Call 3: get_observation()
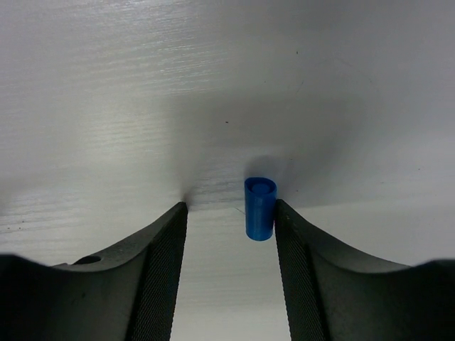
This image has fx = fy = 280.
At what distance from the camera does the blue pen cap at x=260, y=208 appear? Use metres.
Approx. 0.135 metres.
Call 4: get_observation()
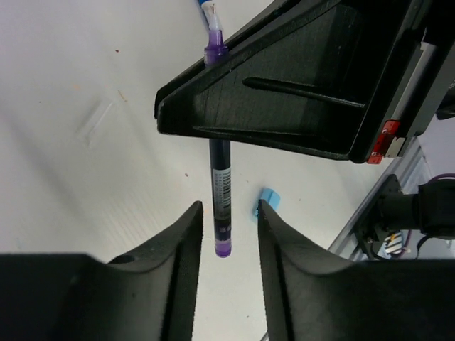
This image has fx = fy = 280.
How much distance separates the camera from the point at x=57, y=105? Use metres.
Approx. 0.228 metres.
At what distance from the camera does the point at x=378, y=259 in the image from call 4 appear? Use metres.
Approx. 0.470 metres.
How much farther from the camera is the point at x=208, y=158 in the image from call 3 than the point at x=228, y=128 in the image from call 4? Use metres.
0.025 metres.
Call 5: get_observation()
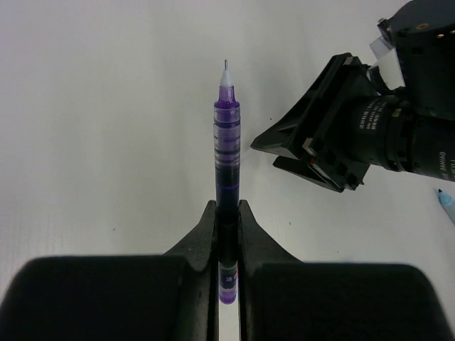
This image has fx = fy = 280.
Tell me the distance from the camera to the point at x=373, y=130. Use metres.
Approx. 0.207 metres.
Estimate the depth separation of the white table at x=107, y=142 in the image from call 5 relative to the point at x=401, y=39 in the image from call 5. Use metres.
Approx. 0.134 metres.
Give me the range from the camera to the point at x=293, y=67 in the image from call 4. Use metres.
Approx. 0.109 metres.
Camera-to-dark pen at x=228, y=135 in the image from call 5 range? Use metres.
Approx. 0.098 metres.
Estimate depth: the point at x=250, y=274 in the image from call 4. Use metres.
Approx. 0.320 metres.
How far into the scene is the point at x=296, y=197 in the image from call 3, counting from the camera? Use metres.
Approx. 0.151 metres.
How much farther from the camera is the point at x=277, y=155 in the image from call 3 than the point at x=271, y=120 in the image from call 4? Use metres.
0.021 metres.
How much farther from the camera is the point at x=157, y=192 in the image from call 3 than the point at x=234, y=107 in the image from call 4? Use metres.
0.039 metres.
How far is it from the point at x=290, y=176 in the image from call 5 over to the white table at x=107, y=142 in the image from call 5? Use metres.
Approx. 0.219 metres.
